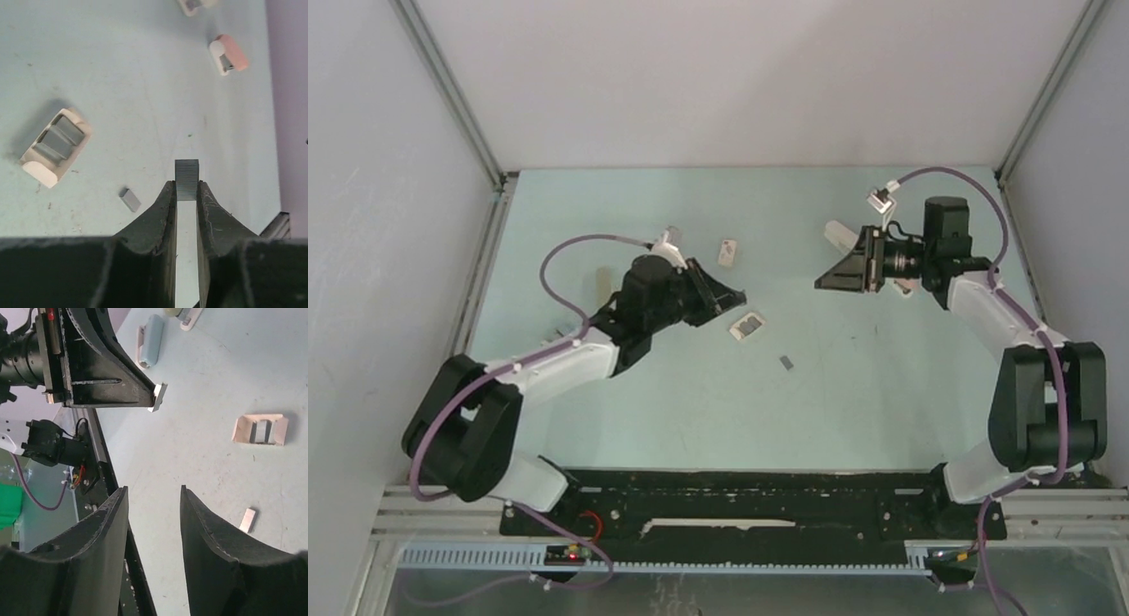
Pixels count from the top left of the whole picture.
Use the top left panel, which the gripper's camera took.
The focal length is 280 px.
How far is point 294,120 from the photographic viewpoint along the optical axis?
66.9 centimetres

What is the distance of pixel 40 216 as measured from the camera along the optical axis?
0.801ft

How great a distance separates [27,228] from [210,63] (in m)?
0.35

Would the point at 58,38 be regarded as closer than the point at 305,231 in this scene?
Yes

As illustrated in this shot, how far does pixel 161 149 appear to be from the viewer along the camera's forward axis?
35.4 cm

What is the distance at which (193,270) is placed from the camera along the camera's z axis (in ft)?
1.32

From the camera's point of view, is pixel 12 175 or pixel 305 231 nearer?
pixel 12 175

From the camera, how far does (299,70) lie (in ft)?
2.09

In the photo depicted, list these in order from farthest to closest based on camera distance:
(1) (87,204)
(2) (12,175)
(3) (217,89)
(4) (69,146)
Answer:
1. (3) (217,89)
2. (1) (87,204)
3. (4) (69,146)
4. (2) (12,175)

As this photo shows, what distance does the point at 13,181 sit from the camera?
0.753 ft

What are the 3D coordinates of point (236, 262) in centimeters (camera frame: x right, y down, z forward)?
(1.0, 1.3, 3.2)

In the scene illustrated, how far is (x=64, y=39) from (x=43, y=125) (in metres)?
0.08

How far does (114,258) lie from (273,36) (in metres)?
0.77

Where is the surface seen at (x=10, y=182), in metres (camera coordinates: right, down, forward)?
(-0.110, 0.022, 0.228)

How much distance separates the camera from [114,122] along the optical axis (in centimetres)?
30.1

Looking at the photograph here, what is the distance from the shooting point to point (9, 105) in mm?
228

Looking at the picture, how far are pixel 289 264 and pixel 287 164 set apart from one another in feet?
2.49
